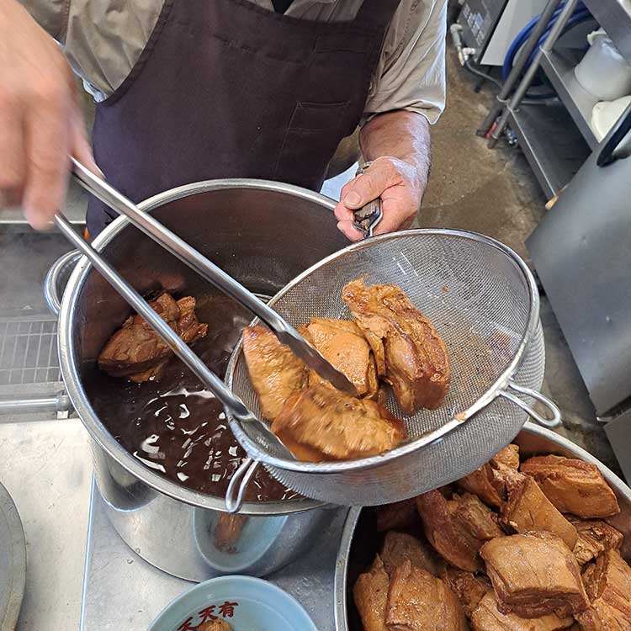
the wire mesh strainer range from camera (millimeters) ... 663
point <180, 21> compared to point <28, 329>, nearer ... point <180, 21>
estimated 3D distance, point <81, 157> to the wire mesh strainer at pixel <474, 343> (millimeters) ... 340
